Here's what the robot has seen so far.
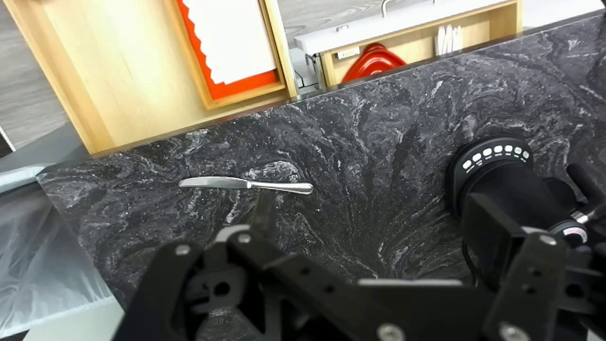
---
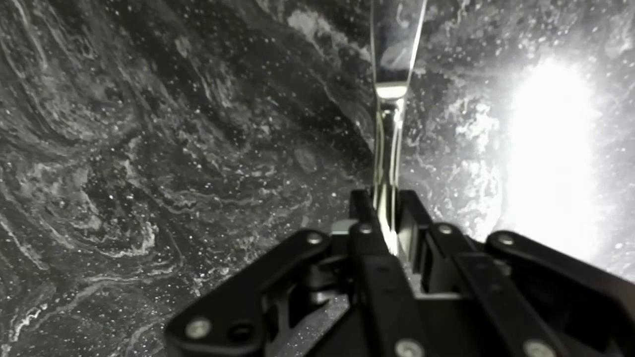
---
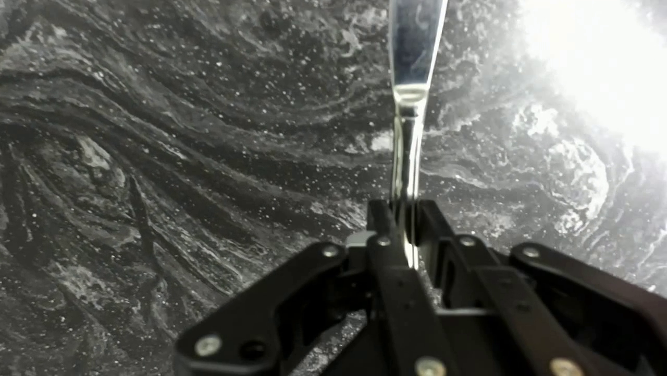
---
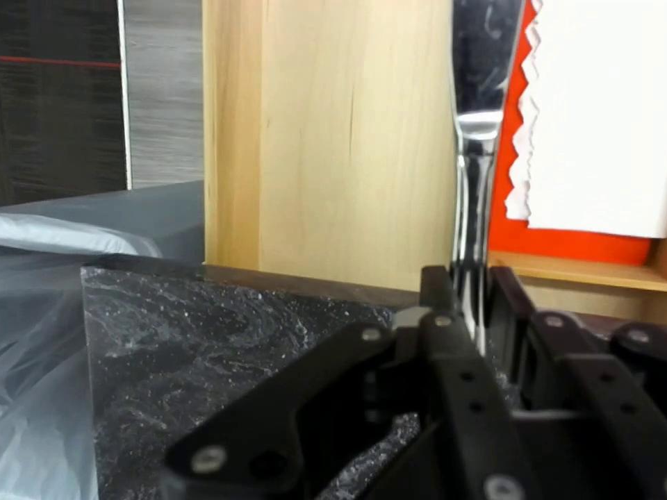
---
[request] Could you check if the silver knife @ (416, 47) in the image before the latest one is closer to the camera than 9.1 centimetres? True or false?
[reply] False.
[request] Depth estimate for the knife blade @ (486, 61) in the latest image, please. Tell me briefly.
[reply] The knife blade @ (486, 61) in the latest image sits about 14.1 centimetres away.
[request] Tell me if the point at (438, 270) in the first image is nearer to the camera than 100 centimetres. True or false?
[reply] True.
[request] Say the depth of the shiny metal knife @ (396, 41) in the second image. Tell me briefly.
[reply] Somewhere near 14.6 centimetres.
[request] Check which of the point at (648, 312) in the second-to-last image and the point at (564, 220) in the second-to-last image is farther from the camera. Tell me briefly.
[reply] I think the point at (564, 220) in the second-to-last image.
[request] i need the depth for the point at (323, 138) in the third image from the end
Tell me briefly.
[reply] Depth: 18.8 centimetres.
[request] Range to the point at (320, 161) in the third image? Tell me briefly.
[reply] It's about 23.8 centimetres away.
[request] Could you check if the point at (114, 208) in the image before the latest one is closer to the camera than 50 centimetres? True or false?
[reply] True.
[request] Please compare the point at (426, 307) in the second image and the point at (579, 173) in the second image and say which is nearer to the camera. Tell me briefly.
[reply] The point at (426, 307) in the second image.
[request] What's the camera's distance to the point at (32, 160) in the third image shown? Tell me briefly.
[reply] That's 23.2 centimetres.
